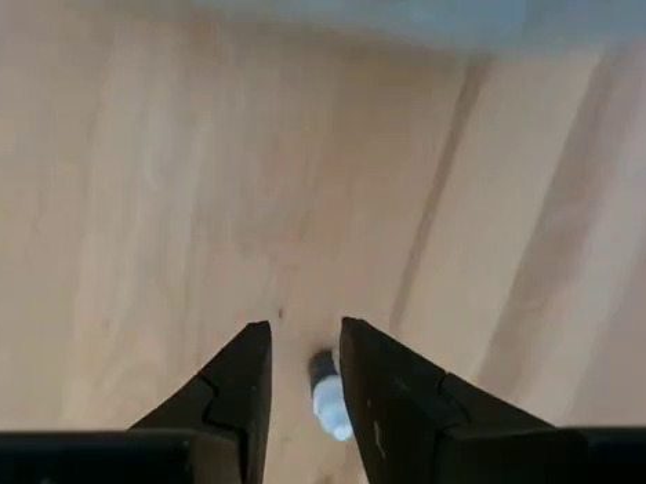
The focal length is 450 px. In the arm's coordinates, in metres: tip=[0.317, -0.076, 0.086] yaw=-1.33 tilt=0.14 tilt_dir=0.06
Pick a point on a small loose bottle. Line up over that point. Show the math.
Small loose bottle: pixel (326, 401)
Where the gripper would land: (280, 257)
Offset right in the picture: about 0.017 m
Offset up in the picture: about -0.053 m
Picture right, in the arm's axes = (cos(yaw), sin(yaw)) = (cos(-1.33), sin(-1.33)) = (0.238, -0.971)
Picture up, in the arm's axes = (-sin(yaw), cos(yaw)) = (0.971, 0.238)
Move = offset right * picture right + offset up * picture up = 0.017 * (0.238, -0.971) + (-0.053) * (0.971, 0.238) = (-0.047, -0.029) m
Target = tip + move = (0.317, -0.076) + (-0.047, -0.029) = (0.270, -0.105) m
Distance to move = sqrt((-0.047)^2 + (-0.029)^2) = 0.055 m
Lined up before moving (within 0.02 m)? 0.055 >= 0.02, so no
